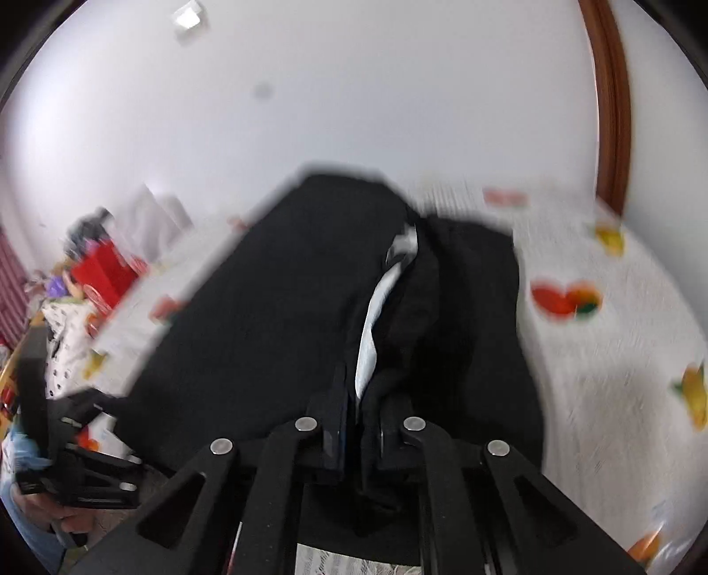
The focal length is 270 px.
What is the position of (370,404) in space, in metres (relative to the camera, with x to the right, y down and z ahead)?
(0.004, 0.037, 0.090)

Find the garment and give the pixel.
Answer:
[275,319]

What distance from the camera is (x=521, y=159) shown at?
40.8 centimetres

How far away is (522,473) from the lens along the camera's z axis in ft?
0.17

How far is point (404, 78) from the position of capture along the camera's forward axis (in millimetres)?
371

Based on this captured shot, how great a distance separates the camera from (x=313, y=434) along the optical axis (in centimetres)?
7.3

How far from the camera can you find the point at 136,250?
0.54 metres

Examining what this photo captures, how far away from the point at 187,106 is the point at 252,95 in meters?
0.18

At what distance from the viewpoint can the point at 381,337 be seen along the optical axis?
120 mm

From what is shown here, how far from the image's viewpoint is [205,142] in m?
0.49

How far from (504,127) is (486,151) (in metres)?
0.06

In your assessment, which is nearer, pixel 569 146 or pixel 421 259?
pixel 421 259

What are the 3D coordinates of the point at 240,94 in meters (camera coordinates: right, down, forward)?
(-0.246, -0.426, 0.416)

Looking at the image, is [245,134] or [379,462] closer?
[379,462]

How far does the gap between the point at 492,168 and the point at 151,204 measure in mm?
811

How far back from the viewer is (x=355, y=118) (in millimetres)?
434

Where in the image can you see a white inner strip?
[367, 354]

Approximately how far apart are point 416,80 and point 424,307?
464 mm

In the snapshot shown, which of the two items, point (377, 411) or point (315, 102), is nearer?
point (377, 411)
